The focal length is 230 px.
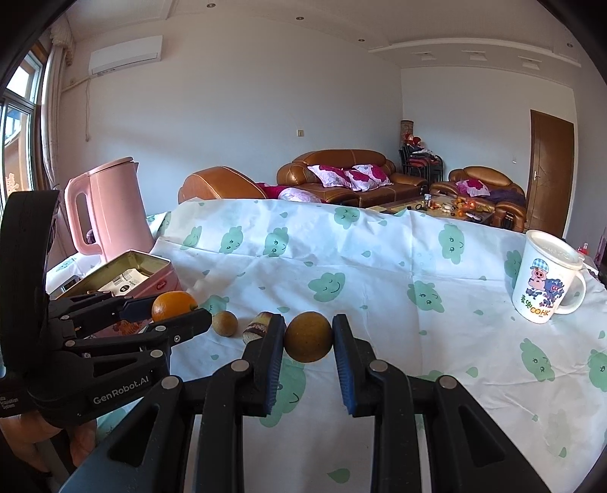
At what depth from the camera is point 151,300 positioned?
0.16 metres

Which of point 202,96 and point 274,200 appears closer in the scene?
point 274,200

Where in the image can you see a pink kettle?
(108, 212)

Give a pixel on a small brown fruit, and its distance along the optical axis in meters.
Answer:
(224, 322), 0.212 meters

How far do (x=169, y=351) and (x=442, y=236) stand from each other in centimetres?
36.0

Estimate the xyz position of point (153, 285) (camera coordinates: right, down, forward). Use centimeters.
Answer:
(-18.3, 2.9, 23.5)

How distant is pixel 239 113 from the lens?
84.42 inches

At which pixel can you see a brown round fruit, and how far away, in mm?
(308, 337), 107 mm

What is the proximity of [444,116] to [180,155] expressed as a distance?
13.809 ft

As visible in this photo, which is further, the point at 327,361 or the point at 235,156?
the point at 235,156

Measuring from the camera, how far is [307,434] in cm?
12.9

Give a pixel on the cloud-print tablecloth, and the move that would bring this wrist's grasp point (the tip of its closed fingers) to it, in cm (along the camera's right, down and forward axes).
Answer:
[379, 273], offset (9.9, -1.9, 18.0)

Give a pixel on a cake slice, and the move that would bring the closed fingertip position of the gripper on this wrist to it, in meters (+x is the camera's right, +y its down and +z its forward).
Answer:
(257, 325), offset (-0.043, 0.019, 0.061)

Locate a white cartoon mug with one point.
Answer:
(546, 283)

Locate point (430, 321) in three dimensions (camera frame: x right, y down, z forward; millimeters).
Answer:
(132, 64, 218)

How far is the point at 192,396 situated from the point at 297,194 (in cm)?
145.1

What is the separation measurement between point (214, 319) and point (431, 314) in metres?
0.23

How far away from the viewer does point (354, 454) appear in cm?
11.2

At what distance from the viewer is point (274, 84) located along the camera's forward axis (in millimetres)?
2217

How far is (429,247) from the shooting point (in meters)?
0.31

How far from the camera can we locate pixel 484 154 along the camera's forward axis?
2743mm

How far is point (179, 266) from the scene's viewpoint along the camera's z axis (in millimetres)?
350

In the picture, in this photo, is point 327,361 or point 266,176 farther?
point 266,176
